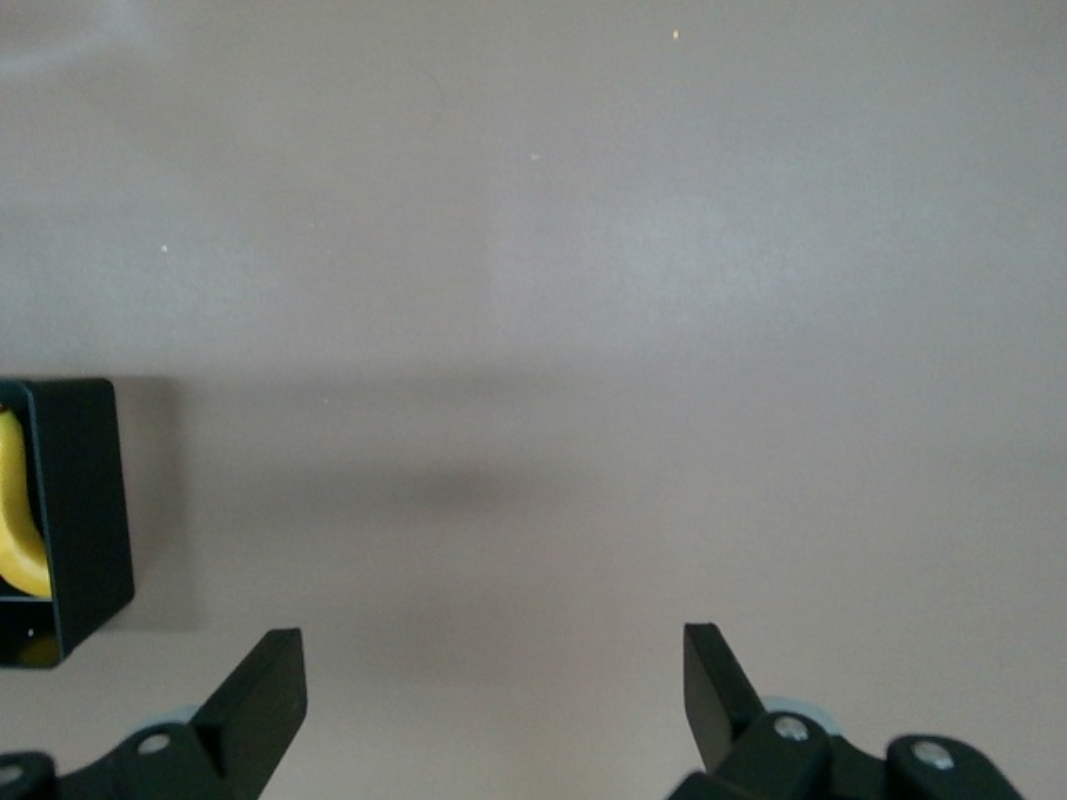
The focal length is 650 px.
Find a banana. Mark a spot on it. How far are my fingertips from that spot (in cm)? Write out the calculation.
Where the fingertips would meet: at (495, 637), depth ≈ 16.4 cm
Banana: at (24, 562), depth ≈ 54.5 cm
Forward = object depth - fingertip depth = 54.5 - 16.4 = 38.1 cm
Right of the fingertips ≈ -42.7 cm
Down from the fingertips ≈ 7.7 cm
Total distance = √(forward² + right² + down²) = √(38.1² + (-42.7)² + 7.7²) = 57.7 cm
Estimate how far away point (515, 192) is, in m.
0.545
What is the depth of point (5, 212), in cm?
57.9
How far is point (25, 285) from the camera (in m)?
0.588
